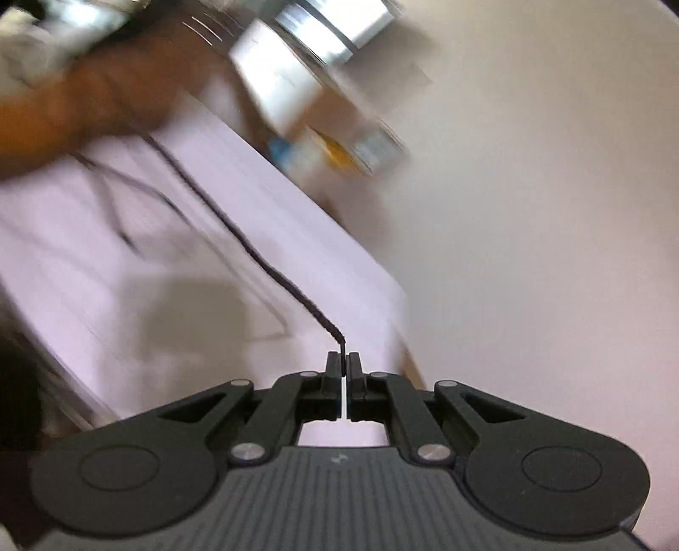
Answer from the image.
### Is point <376, 70> nearer than 0.8m to the camera or not? Write 1 for yes and 0 for no.
0

### Where along the depth axis is point <318, 44>, counting from the camera? Report lengths in m. A rough figure will do.
2.0m

### Check: point <507, 345> nearer than 0.61m to camera? Write 1 for yes and 0 for no.
0

### What's the distance to point <217, 197> from the camera position? Report lengths in m. A rough figure will do.
0.3m

### What's the range from the camera to point <438, 374>? Report lengths in m. A rough figure will do.
1.6m

